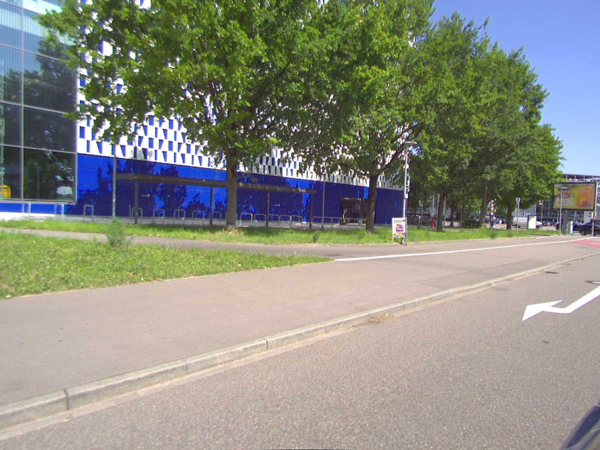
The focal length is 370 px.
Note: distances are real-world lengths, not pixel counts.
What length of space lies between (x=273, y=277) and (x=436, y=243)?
13278 mm

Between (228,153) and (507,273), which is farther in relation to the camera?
(228,153)

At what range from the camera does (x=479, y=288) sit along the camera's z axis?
8.48m

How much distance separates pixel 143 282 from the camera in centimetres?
668

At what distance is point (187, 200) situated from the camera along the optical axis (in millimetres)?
28404

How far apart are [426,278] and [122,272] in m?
6.56

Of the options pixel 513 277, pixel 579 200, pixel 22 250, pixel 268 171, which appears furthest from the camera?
pixel 579 200

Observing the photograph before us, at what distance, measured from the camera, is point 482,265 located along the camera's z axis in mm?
11359

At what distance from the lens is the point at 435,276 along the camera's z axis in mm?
9068

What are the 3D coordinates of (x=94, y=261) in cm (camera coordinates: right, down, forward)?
(-396, 68, 726)

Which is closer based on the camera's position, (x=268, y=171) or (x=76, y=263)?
(x=76, y=263)

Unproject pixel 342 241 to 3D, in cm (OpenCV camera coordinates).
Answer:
(172, 64, 1491)

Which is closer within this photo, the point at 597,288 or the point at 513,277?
the point at 597,288

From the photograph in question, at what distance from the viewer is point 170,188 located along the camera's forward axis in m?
27.4

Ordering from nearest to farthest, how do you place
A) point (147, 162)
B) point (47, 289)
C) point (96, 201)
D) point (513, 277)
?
point (47, 289) → point (513, 277) → point (96, 201) → point (147, 162)

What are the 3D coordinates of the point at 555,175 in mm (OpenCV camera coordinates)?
(28257, -5277, 40534)

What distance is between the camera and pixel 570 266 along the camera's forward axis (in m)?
13.1

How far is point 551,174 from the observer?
39860 millimetres

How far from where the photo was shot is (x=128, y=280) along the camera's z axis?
6.68 metres

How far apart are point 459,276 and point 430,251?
5662 mm

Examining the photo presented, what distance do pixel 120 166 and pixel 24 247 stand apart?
1800 centimetres

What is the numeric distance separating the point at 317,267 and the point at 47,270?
5476mm

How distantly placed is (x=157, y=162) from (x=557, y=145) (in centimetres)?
3985
